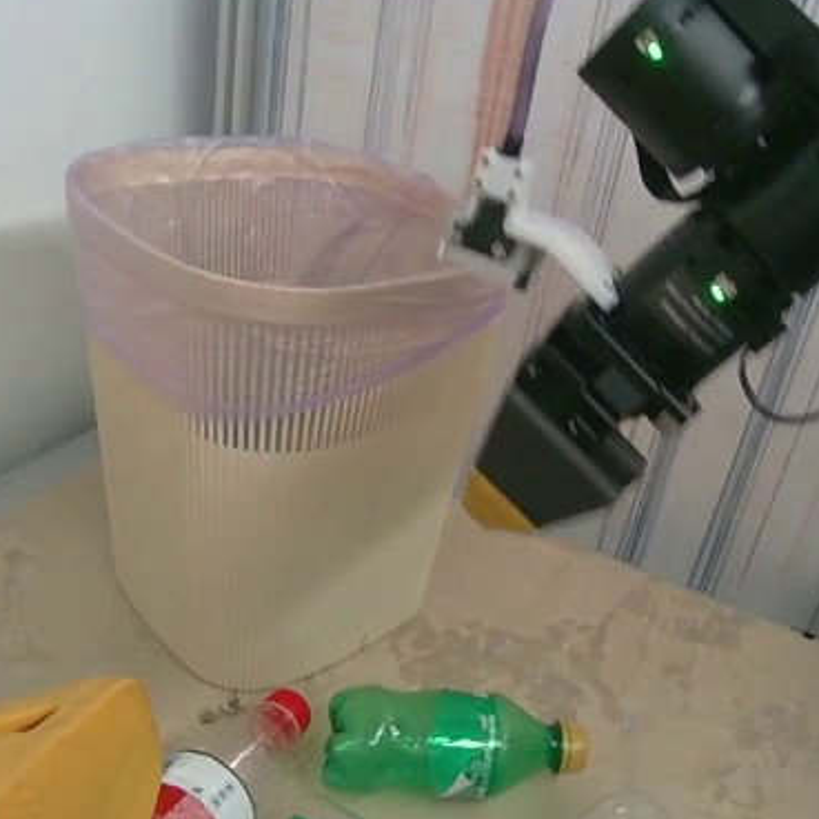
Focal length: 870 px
For the TCP to aim directly at the green bottle at (x=442, y=740), the required in-plane correction is 3.5 cm to the left and 33.5 cm down.
Measured sideways from the fingers, the position of the bin at (x=274, y=420) is 12.3 cm to the left.
Ignoring sideways offset, the green bottle at (x=442, y=740) is ahead of the fingertips along the gripper's axis by 29.5 cm.
The forward offset of the bin at (x=274, y=420) from the gripper's fingertips along the approach axis is 34.1 cm.
